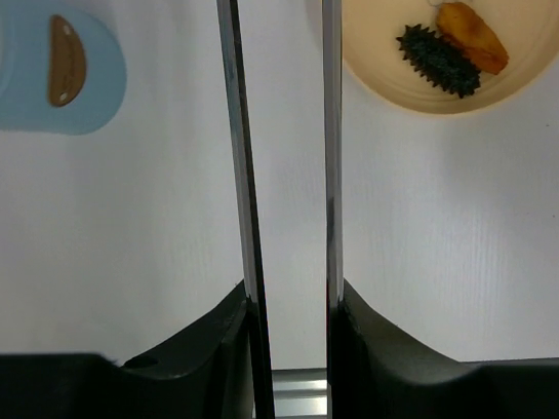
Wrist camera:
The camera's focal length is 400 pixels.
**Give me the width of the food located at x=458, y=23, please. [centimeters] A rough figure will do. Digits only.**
3

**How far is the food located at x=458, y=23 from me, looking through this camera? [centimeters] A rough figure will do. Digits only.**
30

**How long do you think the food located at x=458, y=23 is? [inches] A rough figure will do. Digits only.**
3

